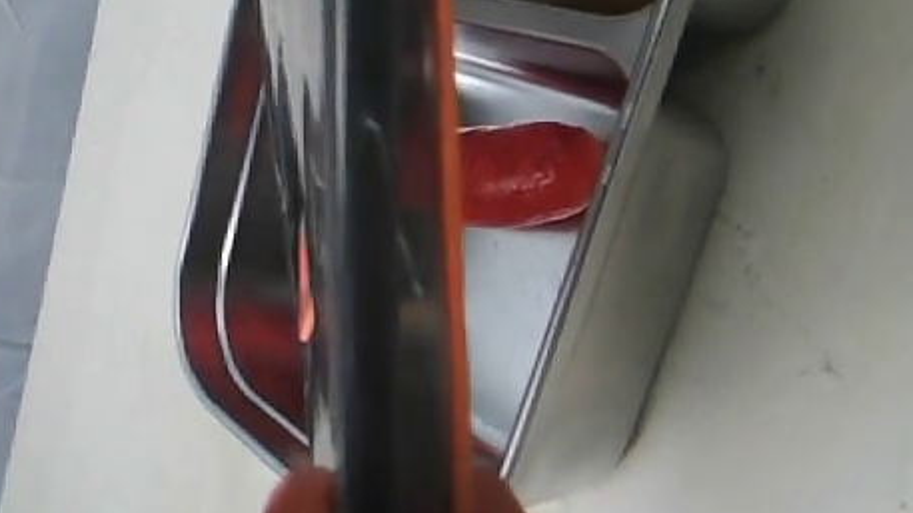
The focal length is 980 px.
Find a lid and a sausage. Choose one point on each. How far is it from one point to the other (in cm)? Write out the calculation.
Lid: pixel (386, 150), depth ≈ 7.5 cm
Sausage: pixel (530, 176), depth ≈ 25.6 cm
Difference across the image ≈ 4.2 cm
Depth difference = 25.6 - 7.5 = 18.1 cm
Straight-line distance = √(difference across the image² + depth difference²) = √(4.2² + 18.1²) = 18.6 cm
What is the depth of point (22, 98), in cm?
58.1
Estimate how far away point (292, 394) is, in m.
0.290
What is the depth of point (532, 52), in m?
0.248
